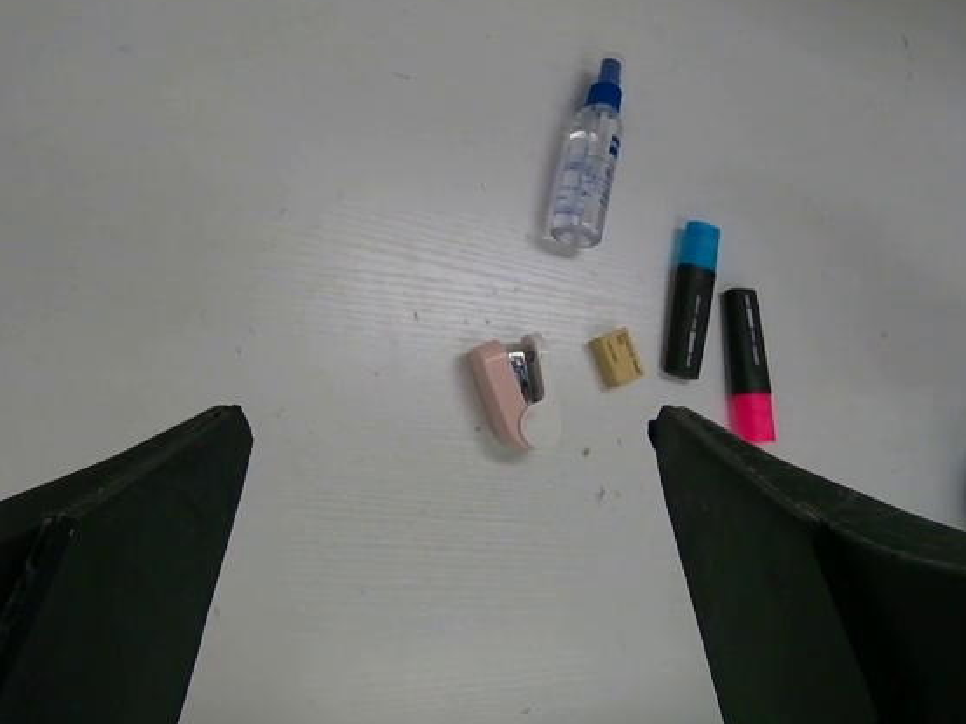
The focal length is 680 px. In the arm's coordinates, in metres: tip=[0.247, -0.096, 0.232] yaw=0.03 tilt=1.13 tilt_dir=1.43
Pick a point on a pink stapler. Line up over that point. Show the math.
Pink stapler: at (510, 372)
Spot straight below the gripper: (320, 462)
Error right in the image ~ 0.098 m
Error up in the image ~ 0.049 m
Image right, in the arm's axes = (cos(yaw), sin(yaw)) = (cos(0.03), sin(0.03)) = (1.000, 0.030)
Image up, in the arm's axes = (-sin(yaw), cos(yaw)) = (-0.030, 1.000)
Move = error right * image right + error up * image up = 0.098 * (1.000, 0.030) + 0.049 * (-0.030, 1.000) = (0.097, 0.052) m
Target = tip + move = (0.247, -0.096) + (0.097, 0.052) = (0.344, -0.044) m
Distance to move = sqrt(0.097**2 + 0.052**2) = 0.110 m
Lined up before moving (within 0.02 m)? 0.110 >= 0.02, so no
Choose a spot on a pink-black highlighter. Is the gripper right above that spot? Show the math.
Pink-black highlighter: at (745, 349)
Spot straight below the gripper: (320, 462)
Error right in the image ~ 0.272 m
Error up in the image ~ 0.075 m
Image right, in the arm's axes = (cos(yaw), sin(yaw)) = (cos(0.03), sin(0.03)) = (1.000, 0.030)
Image up, in the arm's axes = (-sin(yaw), cos(yaw)) = (-0.030, 1.000)
Move = error right * image right + error up * image up = 0.272 * (1.000, 0.030) + 0.075 * (-0.030, 1.000) = (0.270, 0.083) m
Target = tip + move = (0.247, -0.096) + (0.270, 0.083) = (0.517, -0.013) m
Distance to move = sqrt(0.270**2 + 0.083**2) = 0.282 m
Lined up (within 0.02 m)? 0.282 >= 0.02, so no
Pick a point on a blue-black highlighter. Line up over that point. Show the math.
Blue-black highlighter: at (694, 274)
Spot straight below the gripper: (320, 462)
Error right in the image ~ 0.232 m
Error up in the image ~ 0.121 m
Image right, in the arm's axes = (cos(yaw), sin(yaw)) = (cos(0.03), sin(0.03)) = (1.000, 0.030)
Image up, in the arm's axes = (-sin(yaw), cos(yaw)) = (-0.030, 1.000)
Move = error right * image right + error up * image up = 0.232 * (1.000, 0.030) + 0.121 * (-0.030, 1.000) = (0.228, 0.128) m
Target = tip + move = (0.247, -0.096) + (0.228, 0.128) = (0.475, 0.032) m
Distance to move = sqrt(0.228**2 + 0.128**2) = 0.261 m
Lined up before moving (within 0.02 m)? 0.261 >= 0.02, so no
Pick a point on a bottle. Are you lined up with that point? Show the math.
Bottle: at (590, 154)
Spot straight below the gripper: (320, 462)
Error right in the image ~ 0.150 m
Error up in the image ~ 0.185 m
Image right, in the arm's axes = (cos(yaw), sin(yaw)) = (cos(0.03), sin(0.03)) = (1.000, 0.030)
Image up, in the arm's axes = (-sin(yaw), cos(yaw)) = (-0.030, 1.000)
Move = error right * image right + error up * image up = 0.150 * (1.000, 0.030) + 0.185 * (-0.030, 1.000) = (0.144, 0.190) m
Target = tip + move = (0.247, -0.096) + (0.144, 0.190) = (0.391, 0.094) m
Distance to move = sqrt(0.144**2 + 0.190**2) = 0.238 m
Lined up (within 0.02 m)? 0.238 >= 0.02, so no
